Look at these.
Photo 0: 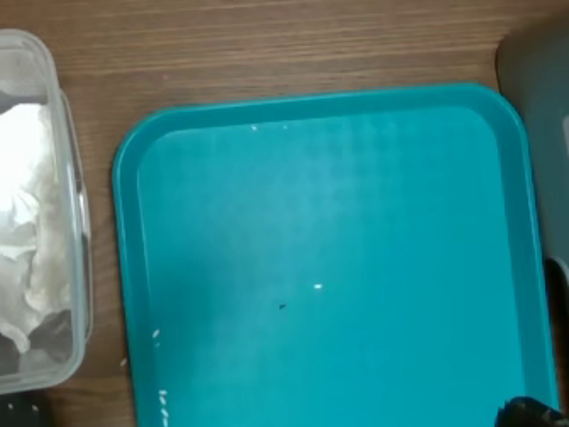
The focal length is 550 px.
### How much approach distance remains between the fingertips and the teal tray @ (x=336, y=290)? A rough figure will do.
Estimated 266 mm.

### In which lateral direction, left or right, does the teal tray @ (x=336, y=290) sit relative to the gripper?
From what I can see, right.

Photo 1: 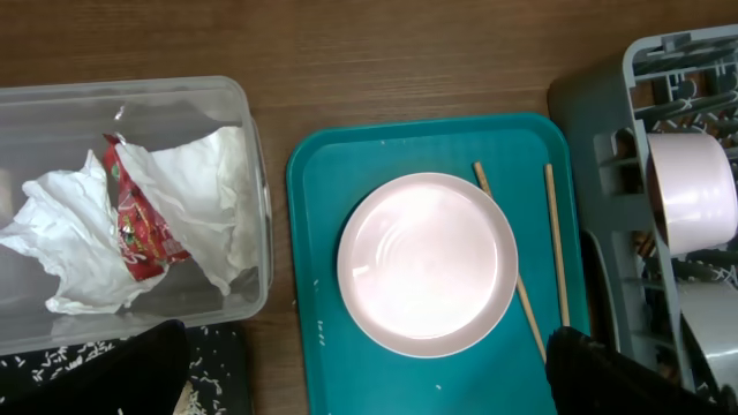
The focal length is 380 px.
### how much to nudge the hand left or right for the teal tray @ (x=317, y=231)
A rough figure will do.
From here, 54 mm left.

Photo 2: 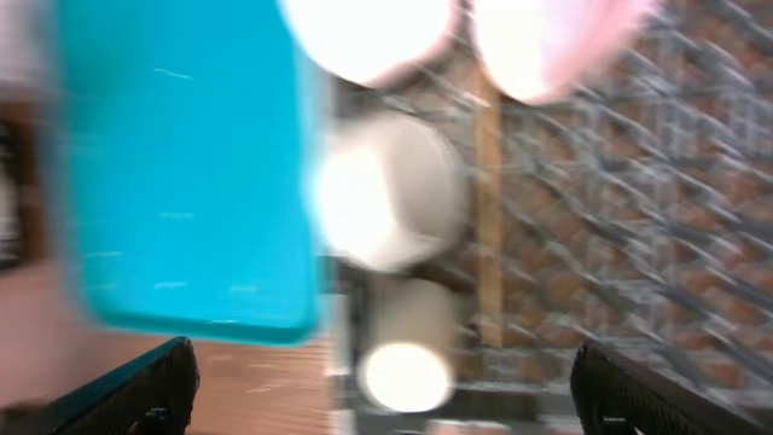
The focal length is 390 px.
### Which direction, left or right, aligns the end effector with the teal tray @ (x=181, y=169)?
From what I can see, left.

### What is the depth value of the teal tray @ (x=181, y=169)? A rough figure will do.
Roughly 407 mm.

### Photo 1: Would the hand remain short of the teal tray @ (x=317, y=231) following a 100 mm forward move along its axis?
yep

